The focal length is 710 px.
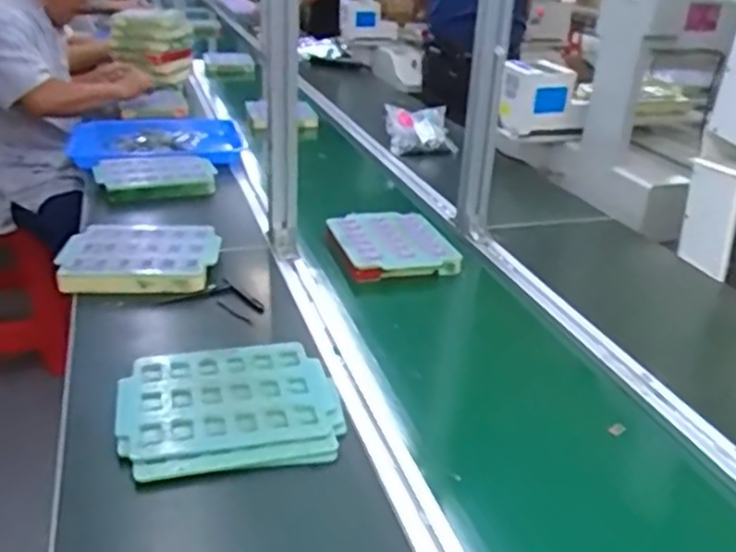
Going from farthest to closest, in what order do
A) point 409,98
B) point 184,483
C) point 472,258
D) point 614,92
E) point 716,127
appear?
point 409,98
point 614,92
point 472,258
point 716,127
point 184,483

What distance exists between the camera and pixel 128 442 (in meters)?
0.706

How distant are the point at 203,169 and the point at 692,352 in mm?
967

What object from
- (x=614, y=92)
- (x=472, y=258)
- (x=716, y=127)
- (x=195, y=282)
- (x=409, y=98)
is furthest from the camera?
(x=409, y=98)

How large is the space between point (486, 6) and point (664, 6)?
44.7cm

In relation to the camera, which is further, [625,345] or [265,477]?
[625,345]

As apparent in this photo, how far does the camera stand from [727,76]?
1092 mm

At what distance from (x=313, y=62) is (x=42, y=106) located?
129.5 centimetres

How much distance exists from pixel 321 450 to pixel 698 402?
2.380 feet

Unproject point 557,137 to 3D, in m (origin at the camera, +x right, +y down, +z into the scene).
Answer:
(0.434, -0.318, 1.620)

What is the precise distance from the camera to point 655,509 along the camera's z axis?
1168 mm

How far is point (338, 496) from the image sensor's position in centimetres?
68.0

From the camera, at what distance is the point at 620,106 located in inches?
57.54

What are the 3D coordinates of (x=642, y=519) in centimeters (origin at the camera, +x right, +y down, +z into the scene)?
(45.2, 40.0, 117.4)

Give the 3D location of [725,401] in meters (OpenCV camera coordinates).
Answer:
(0.573, 0.201, 1.139)

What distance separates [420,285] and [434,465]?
423 mm

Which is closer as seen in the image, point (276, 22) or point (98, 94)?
point (276, 22)

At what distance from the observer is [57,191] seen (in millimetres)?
1751

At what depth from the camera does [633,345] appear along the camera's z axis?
1268 mm

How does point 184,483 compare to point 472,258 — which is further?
point 472,258

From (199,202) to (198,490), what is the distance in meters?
0.796

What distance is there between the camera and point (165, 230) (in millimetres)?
1122

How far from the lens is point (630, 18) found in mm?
1362
